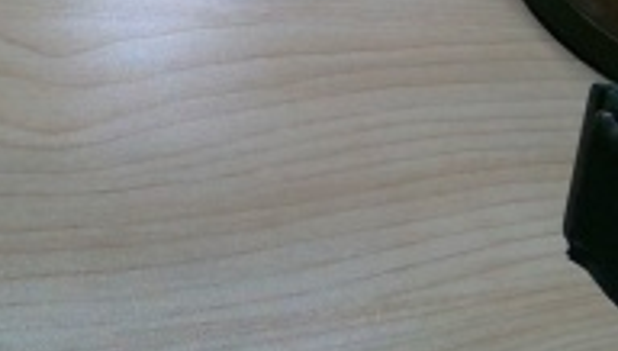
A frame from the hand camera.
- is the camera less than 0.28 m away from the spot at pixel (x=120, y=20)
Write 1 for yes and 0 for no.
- 1
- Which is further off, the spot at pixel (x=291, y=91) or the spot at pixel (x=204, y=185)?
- The spot at pixel (x=291, y=91).
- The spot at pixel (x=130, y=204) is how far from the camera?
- About 0.143 m.
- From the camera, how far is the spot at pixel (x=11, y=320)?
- About 0.119 m.
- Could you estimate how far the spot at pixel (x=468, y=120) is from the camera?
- About 0.199 m.
